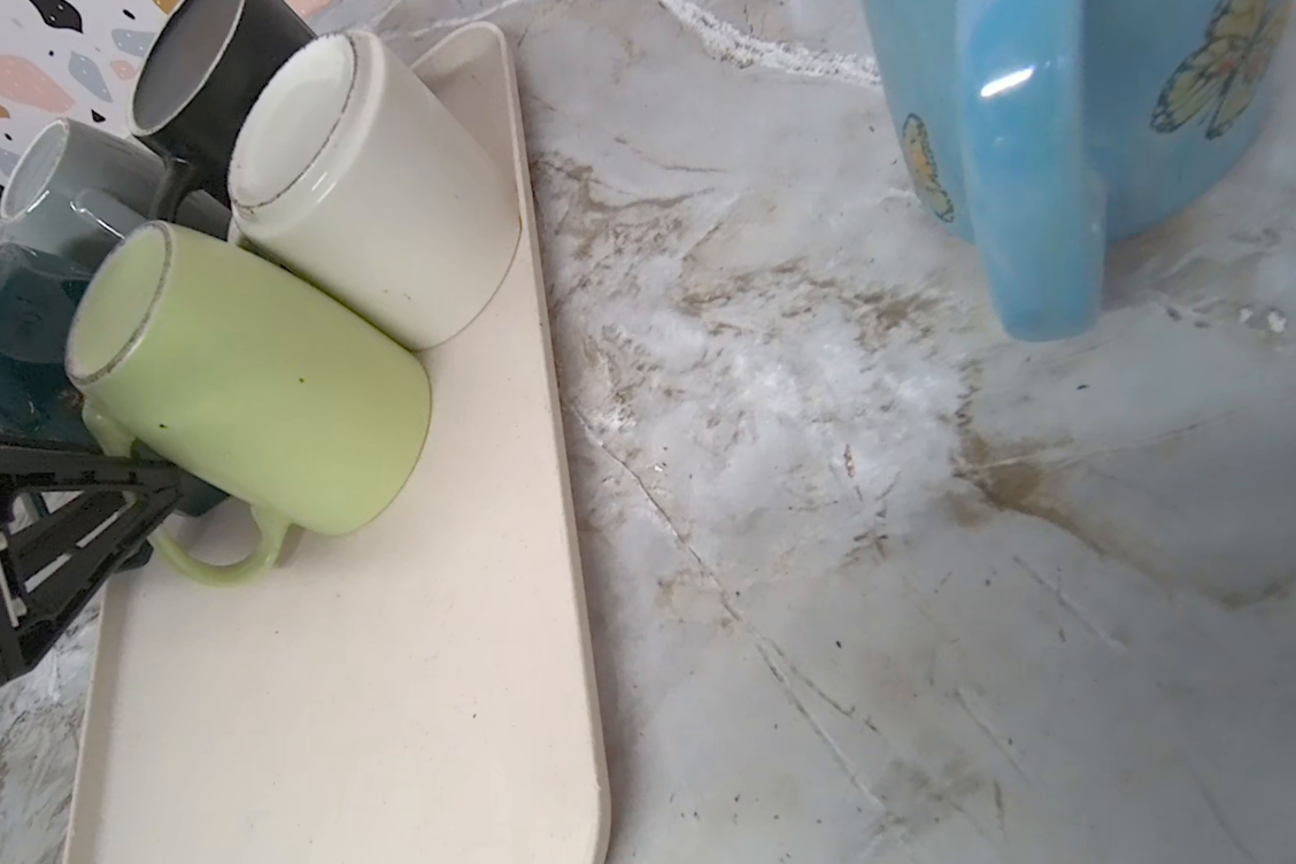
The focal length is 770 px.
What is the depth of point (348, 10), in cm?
48.3
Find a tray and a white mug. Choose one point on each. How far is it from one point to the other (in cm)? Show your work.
Tray: at (345, 780), depth ≈ 27.9 cm
White mug: at (376, 201), depth ≈ 27.1 cm
Offset in the image plane ≈ 19.2 cm
Depth offset = 27.9 - 27.1 = 0.8 cm
Distance = √(offset in the image plane² + depth offset²) = √(19.2² + 0.8²) = 19.2 cm
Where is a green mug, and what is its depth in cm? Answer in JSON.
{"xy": [222, 363], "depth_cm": 25.7}
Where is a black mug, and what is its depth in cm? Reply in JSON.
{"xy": [230, 38], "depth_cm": 29.4}
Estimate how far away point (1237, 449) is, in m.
0.173
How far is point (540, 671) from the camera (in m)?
0.251
